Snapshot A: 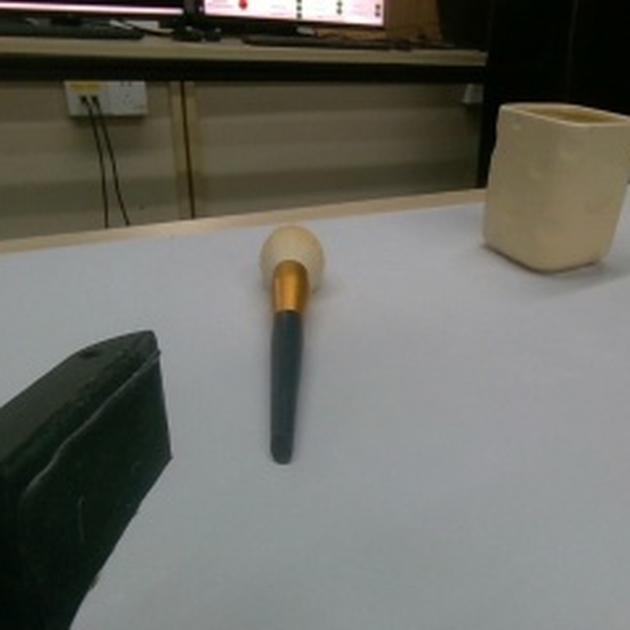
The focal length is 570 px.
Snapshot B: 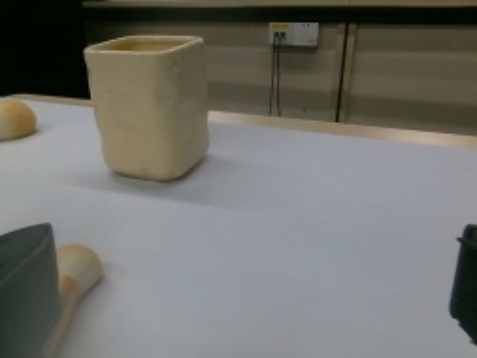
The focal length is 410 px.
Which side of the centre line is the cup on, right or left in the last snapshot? left
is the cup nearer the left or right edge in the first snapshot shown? right
